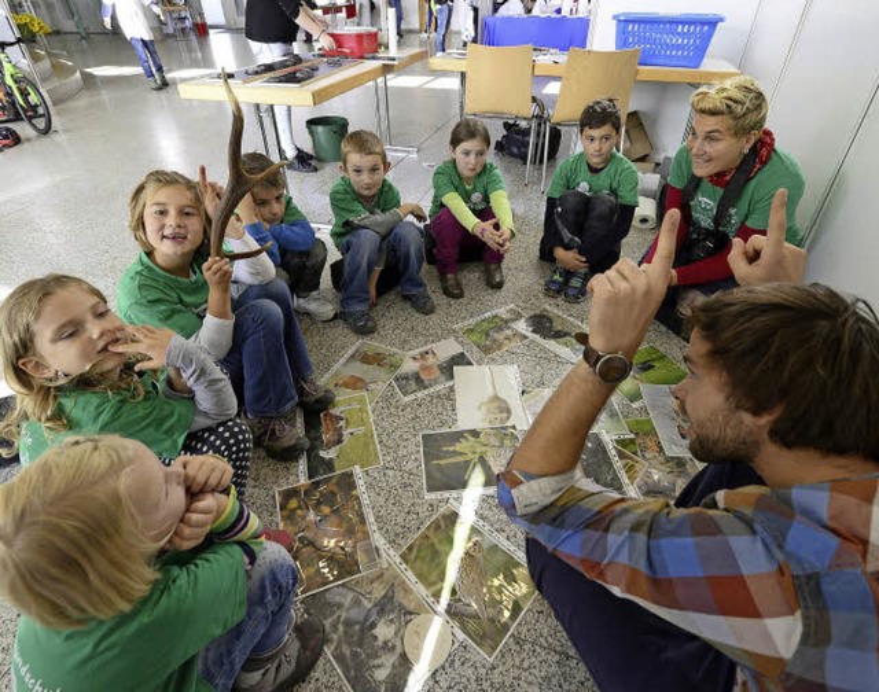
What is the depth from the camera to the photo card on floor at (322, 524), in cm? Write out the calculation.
Edges: (310, 480), (341, 582)
Physical size across the line of sight ≈ 28.3 cm
Apparent size = √((341 - 310)² + (582 - 480)²) = 107 px
Focal length ≈ 490 px
Depth = focal length · physical size / apparent size = 490 · 28.3 / 107 = 129.6 cm
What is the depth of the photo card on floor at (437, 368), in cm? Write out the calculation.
Edges: (393, 383), (468, 356)
Physical size across the line of sight ≈ 29.8 cm
Apparent size = √((468 - 393)² + (383 - 356)²) = 80 px
Depth = focal length · physical size / apparent size = 490 · 29.8 / 80 = 182.5 cm
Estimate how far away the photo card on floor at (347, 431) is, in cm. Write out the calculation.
Edges: (305, 458), (378, 444)
Physical size across the line of sight ≈ 23.6 cm
Apparent size = √((378 - 305)² + (458 - 444)²) = 74 px
Depth = focal length · physical size / apparent size = 490 · 23.6 / 74 = 156.3 cm
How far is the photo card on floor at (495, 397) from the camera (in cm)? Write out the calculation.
Edges: (455, 397), (521, 397)
Physical size across the line of sight ≈ 23.1 cm
Apparent size = 521 - 455 = 66 px
Depth = focal length · physical size / apparent size = 490 · 23.1 / 66 = 171.5 cm
